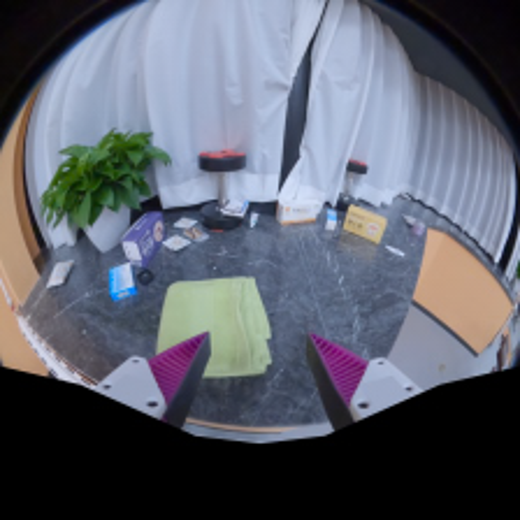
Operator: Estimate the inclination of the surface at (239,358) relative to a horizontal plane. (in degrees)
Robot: approximately 6 degrees
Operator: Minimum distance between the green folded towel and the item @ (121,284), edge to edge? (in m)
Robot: approximately 0.109 metres
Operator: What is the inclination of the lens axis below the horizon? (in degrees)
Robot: approximately 39 degrees
